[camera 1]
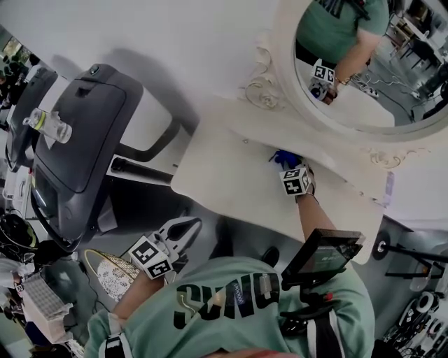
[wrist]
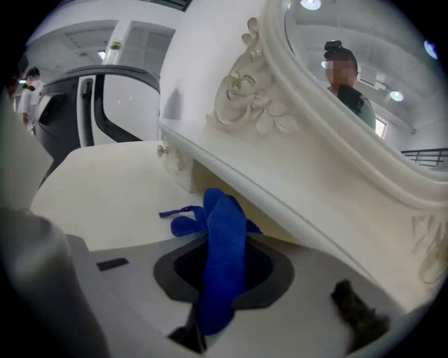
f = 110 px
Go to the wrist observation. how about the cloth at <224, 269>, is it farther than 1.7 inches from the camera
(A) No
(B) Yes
B
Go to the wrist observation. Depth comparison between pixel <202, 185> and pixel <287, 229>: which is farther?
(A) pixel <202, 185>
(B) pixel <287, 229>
A
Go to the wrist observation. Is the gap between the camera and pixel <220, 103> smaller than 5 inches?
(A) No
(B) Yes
A
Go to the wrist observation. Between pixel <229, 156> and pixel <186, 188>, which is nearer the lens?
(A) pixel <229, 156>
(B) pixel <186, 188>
A
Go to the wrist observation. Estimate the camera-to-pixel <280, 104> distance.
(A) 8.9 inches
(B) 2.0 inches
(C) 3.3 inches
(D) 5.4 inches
D
